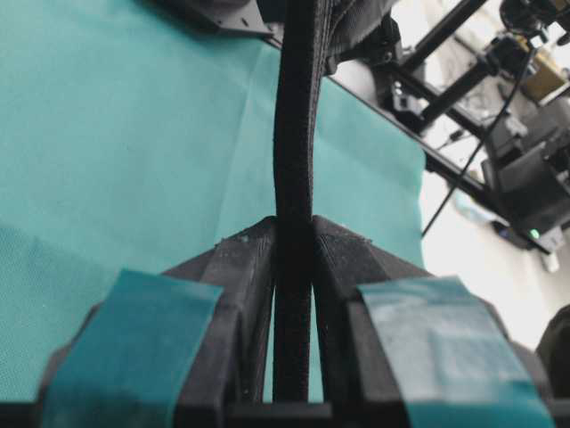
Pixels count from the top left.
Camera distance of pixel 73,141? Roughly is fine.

38 centimetres

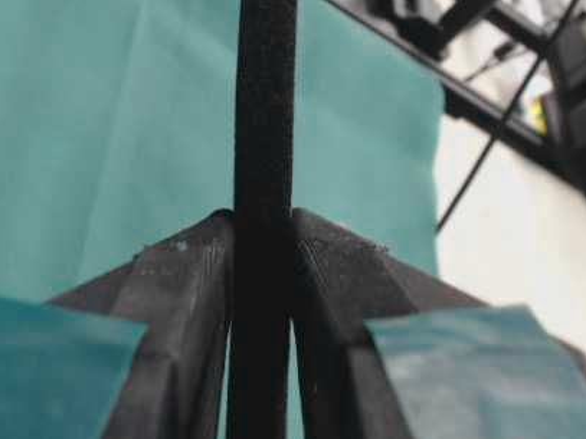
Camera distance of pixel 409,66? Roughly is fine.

67 centimetres

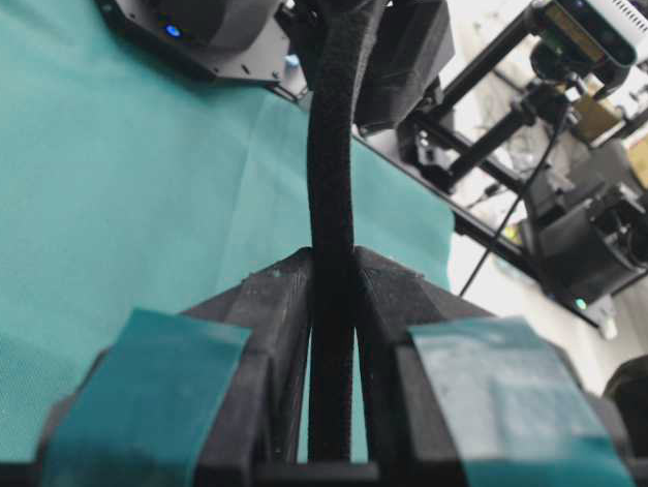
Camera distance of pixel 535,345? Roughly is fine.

8 centimetres

